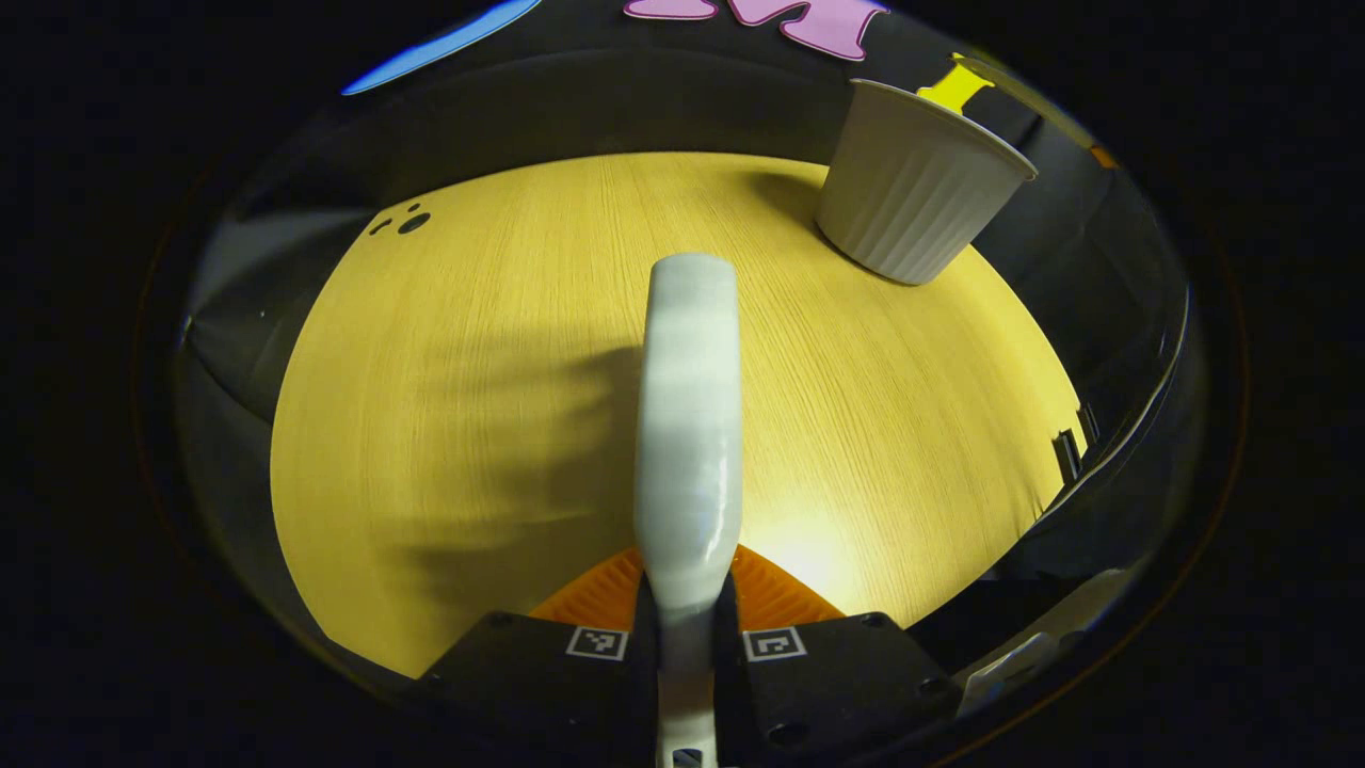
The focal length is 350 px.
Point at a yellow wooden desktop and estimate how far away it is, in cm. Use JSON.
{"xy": [459, 404], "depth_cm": 19.8}
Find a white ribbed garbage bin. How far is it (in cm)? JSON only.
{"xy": [916, 184], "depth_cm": 18.5}
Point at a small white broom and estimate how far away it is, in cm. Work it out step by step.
Position in the image: (689, 416)
Opposite edges: (635, 510), (741, 510)
Span in the image = 741 - 635 = 106 px
Physical span ≈ 3.2 cm
Distance = focal length * physical span / span in the image = 350 * 3.2 / 106 = 10.6 cm
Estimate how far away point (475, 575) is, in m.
0.151
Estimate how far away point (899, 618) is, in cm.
15.5
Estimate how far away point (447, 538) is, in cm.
15.9
